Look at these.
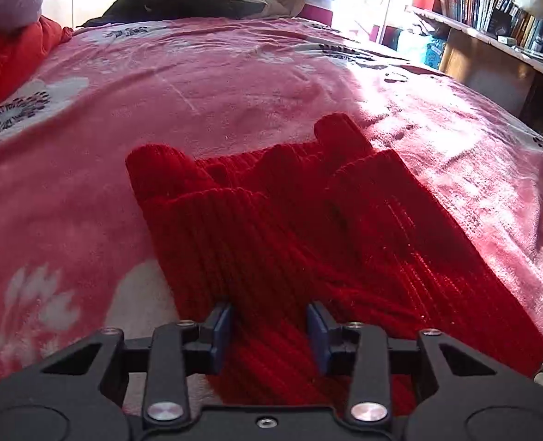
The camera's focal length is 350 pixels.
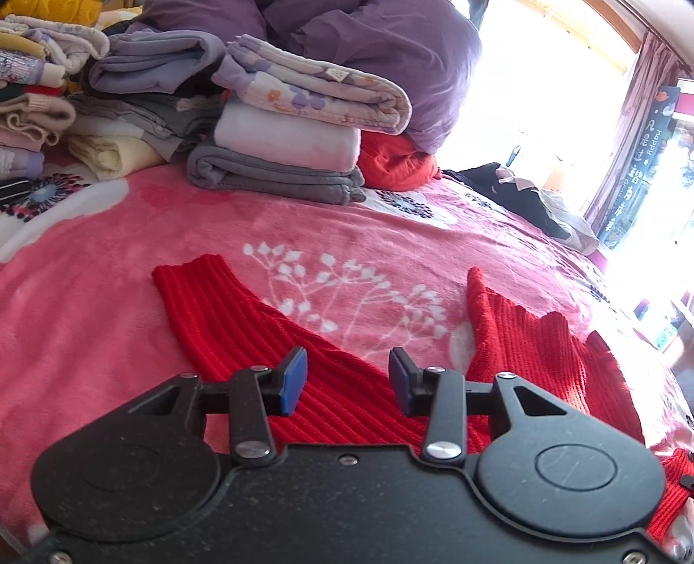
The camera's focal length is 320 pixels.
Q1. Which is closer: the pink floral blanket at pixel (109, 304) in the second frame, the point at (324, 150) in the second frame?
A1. The pink floral blanket at pixel (109, 304) in the second frame.

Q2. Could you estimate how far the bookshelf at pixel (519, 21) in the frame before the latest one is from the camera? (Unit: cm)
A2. About 103.4 cm.

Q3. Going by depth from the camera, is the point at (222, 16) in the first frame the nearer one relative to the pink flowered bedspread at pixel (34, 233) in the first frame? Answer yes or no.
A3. No.

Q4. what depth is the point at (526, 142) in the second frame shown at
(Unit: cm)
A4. About 289.0 cm.

